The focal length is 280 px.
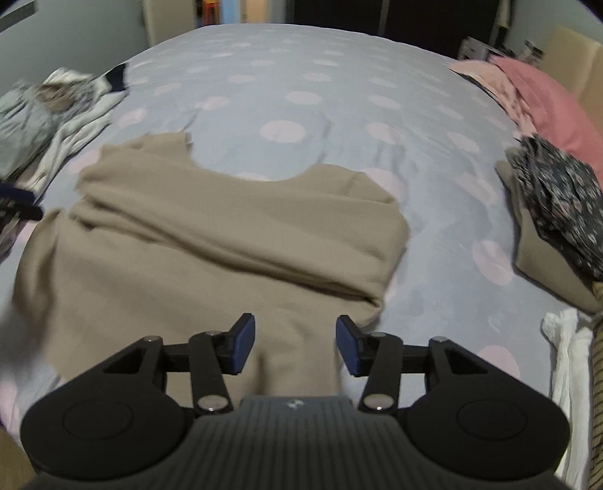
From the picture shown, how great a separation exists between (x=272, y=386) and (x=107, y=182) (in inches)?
12.07

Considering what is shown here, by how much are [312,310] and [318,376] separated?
56mm

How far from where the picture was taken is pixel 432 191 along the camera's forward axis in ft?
1.134

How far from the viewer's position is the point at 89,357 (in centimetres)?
19.5

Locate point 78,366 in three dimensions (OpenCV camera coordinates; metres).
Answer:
(-0.209, 0.106, 0.189)

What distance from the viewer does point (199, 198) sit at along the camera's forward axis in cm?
28.6

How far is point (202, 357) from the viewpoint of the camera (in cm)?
7.8

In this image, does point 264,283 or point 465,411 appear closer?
point 465,411

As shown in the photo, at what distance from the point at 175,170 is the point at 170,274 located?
0.133 m

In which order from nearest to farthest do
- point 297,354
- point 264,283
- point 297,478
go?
point 297,478
point 297,354
point 264,283

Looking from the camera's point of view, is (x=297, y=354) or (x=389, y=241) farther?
(x=389, y=241)

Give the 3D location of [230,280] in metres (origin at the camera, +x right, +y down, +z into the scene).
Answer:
(-0.062, 0.023, 0.248)

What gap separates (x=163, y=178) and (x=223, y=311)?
0.588ft

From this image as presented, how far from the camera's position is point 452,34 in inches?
46.22

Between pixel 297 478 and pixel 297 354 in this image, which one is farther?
pixel 297 354

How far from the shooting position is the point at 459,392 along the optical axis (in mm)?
55

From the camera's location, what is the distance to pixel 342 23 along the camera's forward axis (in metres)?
1.385

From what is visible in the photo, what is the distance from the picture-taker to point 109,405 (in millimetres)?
47

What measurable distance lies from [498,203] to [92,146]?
28.17 inches

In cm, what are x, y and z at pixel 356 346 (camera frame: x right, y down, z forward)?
(2.0, 3.2, 9.5)

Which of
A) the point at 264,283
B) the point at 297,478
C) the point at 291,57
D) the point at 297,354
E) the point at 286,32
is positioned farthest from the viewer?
the point at 286,32

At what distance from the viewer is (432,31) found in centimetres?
121.5

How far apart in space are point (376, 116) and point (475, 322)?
391mm
